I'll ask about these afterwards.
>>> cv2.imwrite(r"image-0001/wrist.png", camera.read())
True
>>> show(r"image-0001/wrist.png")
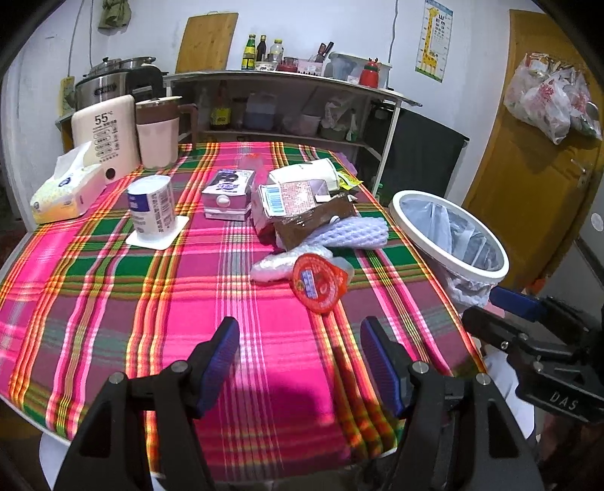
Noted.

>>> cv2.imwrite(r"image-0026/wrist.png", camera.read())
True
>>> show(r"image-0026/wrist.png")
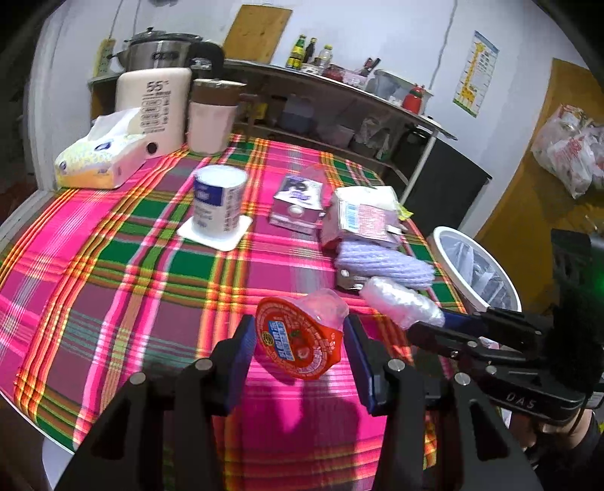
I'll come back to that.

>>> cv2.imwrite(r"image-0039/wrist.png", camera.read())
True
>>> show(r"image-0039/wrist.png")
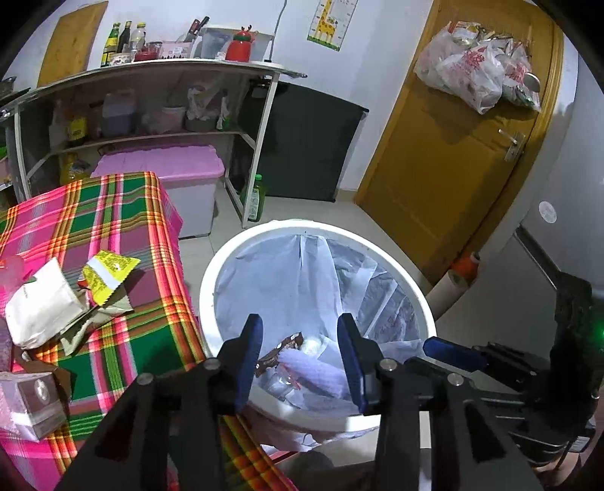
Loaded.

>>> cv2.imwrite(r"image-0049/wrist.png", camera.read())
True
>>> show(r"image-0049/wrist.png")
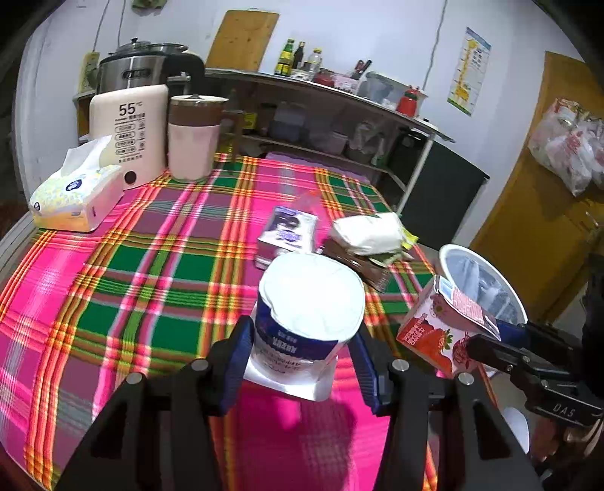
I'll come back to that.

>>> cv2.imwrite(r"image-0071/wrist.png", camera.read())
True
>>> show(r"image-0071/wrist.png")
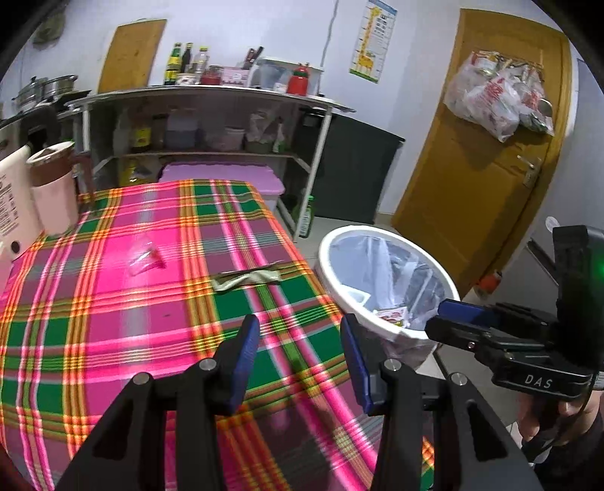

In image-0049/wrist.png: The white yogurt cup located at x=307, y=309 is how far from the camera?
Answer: 8.9 cm.
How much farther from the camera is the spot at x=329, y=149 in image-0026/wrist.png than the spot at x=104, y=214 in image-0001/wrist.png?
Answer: 92.3 cm.
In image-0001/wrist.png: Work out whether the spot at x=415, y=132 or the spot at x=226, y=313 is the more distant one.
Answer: The spot at x=415, y=132.
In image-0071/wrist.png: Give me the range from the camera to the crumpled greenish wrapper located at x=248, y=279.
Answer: 24.7 cm.
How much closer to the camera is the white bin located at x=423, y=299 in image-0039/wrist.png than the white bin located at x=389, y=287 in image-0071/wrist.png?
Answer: 19.7 cm.
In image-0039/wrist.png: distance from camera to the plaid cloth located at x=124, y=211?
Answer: 22.5 cm.
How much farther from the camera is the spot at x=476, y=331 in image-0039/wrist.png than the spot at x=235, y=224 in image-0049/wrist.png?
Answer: 25.2 cm.
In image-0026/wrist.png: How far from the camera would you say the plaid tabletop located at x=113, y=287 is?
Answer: 14.0 cm.
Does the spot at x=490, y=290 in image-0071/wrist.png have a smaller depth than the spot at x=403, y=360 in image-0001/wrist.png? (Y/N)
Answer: N.
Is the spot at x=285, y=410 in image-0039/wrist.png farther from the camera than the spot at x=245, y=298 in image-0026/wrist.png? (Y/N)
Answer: N.
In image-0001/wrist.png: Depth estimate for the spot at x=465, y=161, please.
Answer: 118.9 cm.
